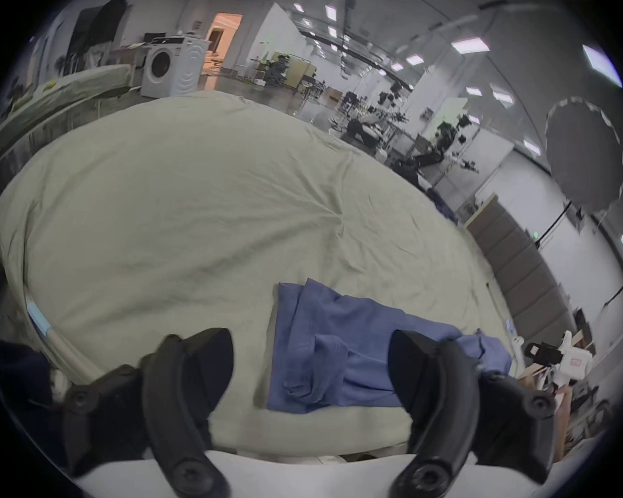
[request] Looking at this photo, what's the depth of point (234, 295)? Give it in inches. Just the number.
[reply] 7.7
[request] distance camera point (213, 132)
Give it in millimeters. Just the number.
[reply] 406
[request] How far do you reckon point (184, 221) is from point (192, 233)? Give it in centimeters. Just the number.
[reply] 2.3
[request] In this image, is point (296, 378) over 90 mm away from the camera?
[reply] yes
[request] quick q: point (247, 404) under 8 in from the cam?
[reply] yes
